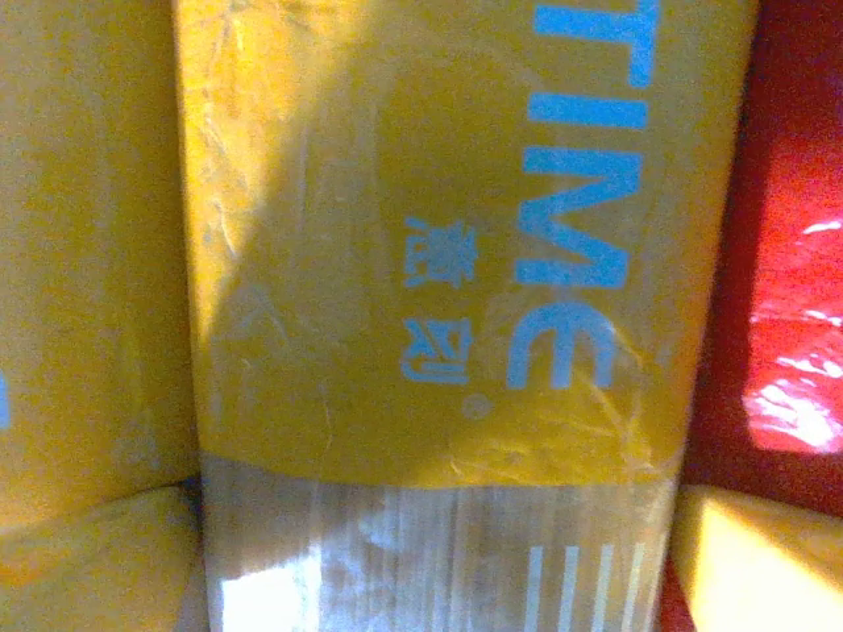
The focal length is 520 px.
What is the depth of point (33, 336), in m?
0.072
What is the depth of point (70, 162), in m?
0.069
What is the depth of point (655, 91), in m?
0.064
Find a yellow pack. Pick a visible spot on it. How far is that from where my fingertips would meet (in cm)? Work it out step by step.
Where the fingertips would meet: pixel (431, 512), depth ≈ 9.3 cm
Yellow pack: pixel (455, 203), depth ≈ 6.7 cm
Forward = object depth - fingertip depth = 6.7 - 9.3 = -2.6 cm
Right of the fingertips ≈ 0.3 cm
Down from the fingertips ≈ -5.0 cm
Total distance = sqrt(forward^2 + right^2 + down^2) = sqrt((-2.6)^2 + 0.3^2 + (-5.0)^2) = 5.6 cm
